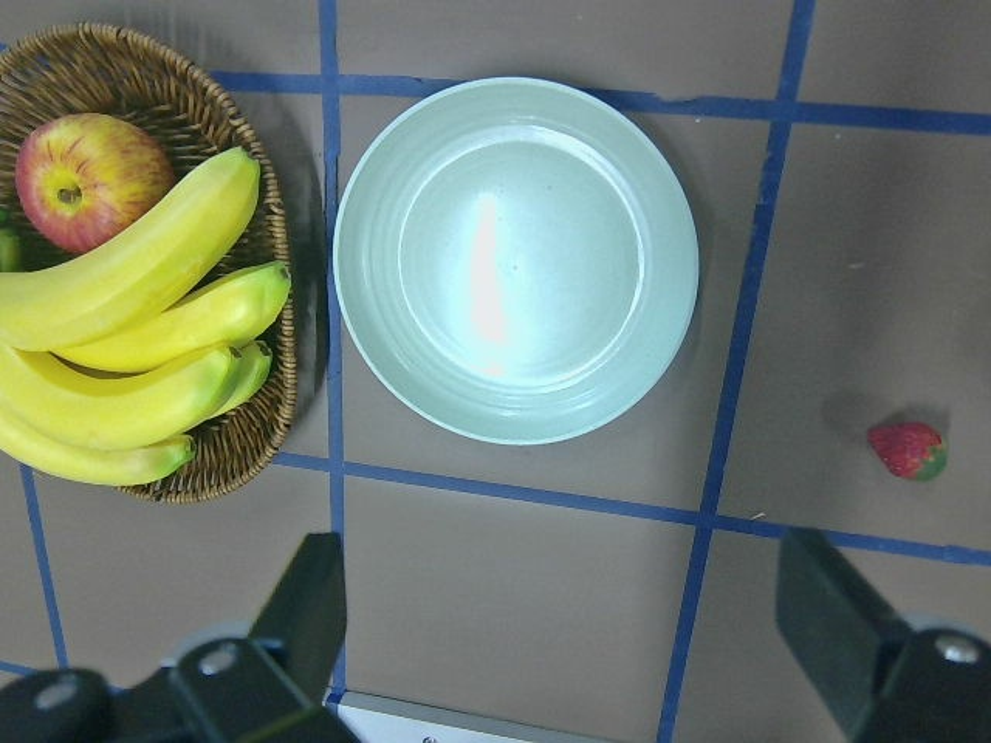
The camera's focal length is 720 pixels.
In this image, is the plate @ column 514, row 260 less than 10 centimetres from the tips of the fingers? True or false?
False.

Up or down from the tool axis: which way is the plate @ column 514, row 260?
Up.

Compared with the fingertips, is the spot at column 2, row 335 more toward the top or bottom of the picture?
Top.

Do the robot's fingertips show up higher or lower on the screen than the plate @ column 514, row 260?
Lower.

